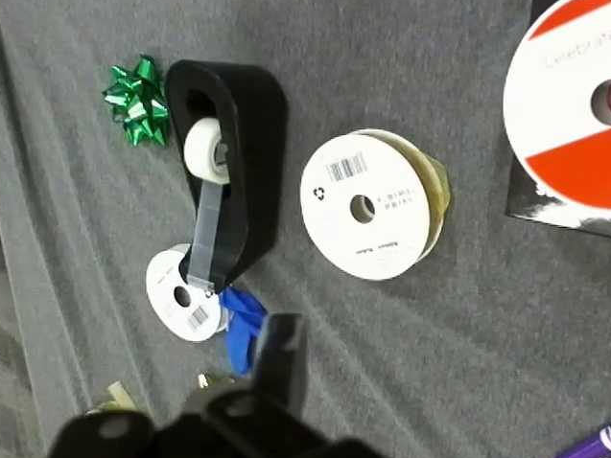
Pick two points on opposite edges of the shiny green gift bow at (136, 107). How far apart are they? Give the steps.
Physical size ≈ 5.8 cm
Opposite edges: (130, 69), (142, 144)
Apparent size = sqrt((142 - 130)^2 + (144 - 69)^2) = 76 px
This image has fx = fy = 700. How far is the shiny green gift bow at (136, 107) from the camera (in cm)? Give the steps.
Distance from the camera = focal length * physical size / apparent size = 700 * 5.8 / 76 = 53.4 cm
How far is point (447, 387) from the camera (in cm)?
51.8
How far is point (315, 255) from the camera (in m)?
0.54
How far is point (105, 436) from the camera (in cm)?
10.3
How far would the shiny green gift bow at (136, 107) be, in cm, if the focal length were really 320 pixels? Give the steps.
Distance from the camera = focal length * physical size / apparent size = 320 * 5.8 / 76 = 24.4 cm
